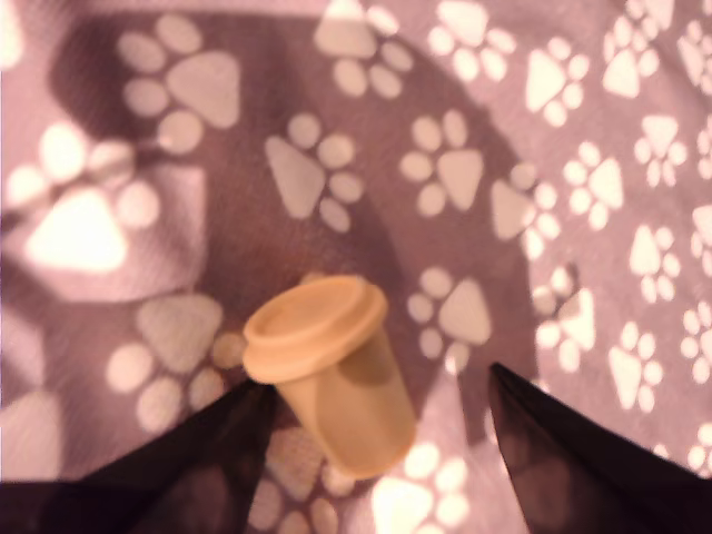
Measured from the camera, the surface at (x=523, y=221) is 17.7cm away.
Of the surface at (x=414, y=457) and the surface at (x=553, y=249), the more remote from the camera is the surface at (x=553, y=249).
The photo places the surface at (x=91, y=374) at a depth of 11.2cm.
Between the surface at (x=100, y=462) and the surface at (x=91, y=374), the distance is 1.9cm.
Measured from the camera, the surface at (x=16, y=445) is 10.4cm away.
The surface at (x=95, y=443) and the surface at (x=16, y=445) sit about 1.5cm from each other.
